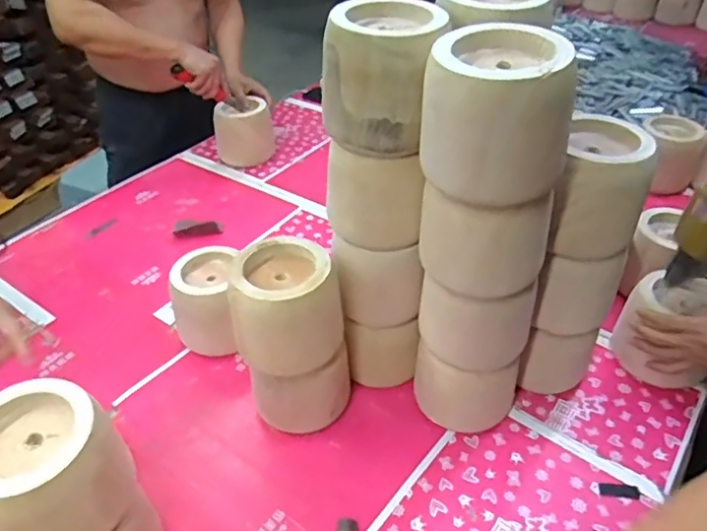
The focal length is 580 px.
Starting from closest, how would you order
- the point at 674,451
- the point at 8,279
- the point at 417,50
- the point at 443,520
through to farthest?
1. the point at 417,50
2. the point at 443,520
3. the point at 674,451
4. the point at 8,279

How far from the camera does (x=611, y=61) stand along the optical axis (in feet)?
5.259

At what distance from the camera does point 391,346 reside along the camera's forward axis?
818 mm

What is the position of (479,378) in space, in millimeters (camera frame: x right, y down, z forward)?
(159, 143, 735)

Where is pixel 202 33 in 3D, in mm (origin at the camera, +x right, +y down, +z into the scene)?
(-367, -564, 1401)

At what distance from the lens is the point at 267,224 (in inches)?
46.86

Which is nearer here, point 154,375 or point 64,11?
point 154,375

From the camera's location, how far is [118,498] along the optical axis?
22.20 inches

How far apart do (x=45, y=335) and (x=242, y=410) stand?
0.377 m

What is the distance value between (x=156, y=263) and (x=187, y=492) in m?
0.484

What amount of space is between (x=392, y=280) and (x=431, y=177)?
0.684 feet

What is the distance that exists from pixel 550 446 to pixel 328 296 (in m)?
0.381

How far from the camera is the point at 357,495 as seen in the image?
0.744 meters

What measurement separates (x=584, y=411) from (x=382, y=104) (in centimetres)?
55.1

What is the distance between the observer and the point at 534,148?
0.510 meters

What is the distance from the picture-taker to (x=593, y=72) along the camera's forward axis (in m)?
1.574

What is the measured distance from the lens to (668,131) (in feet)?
3.991

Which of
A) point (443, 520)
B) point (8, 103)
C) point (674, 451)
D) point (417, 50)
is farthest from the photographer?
point (8, 103)

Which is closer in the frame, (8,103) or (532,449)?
(532,449)

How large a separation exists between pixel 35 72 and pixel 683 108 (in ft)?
7.540

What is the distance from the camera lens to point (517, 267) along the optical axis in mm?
607

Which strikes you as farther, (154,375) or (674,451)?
(154,375)

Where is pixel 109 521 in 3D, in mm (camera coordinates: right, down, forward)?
(-234, 246, 550)
